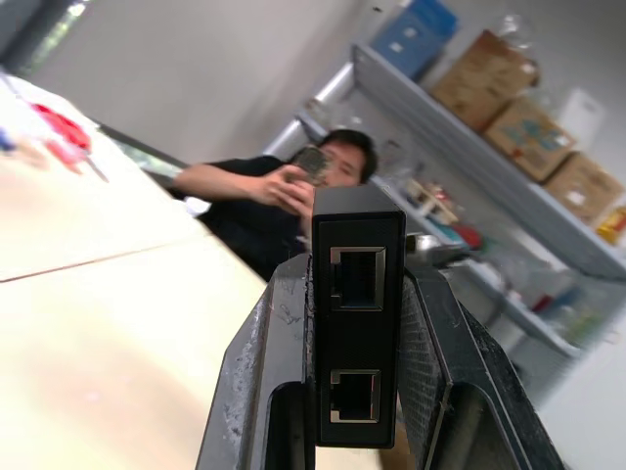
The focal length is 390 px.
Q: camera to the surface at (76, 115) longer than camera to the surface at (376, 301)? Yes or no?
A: yes
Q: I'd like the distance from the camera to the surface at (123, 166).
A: roughly 0.640 m
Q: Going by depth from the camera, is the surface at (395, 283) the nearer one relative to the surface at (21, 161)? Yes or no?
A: yes
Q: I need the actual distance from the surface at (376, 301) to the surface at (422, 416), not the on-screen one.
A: roughly 0.024 m
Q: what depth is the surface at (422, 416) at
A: roughly 0.067 m
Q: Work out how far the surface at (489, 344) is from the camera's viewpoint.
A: roughly 0.065 m
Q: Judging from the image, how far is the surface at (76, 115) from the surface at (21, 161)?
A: roughly 0.293 m
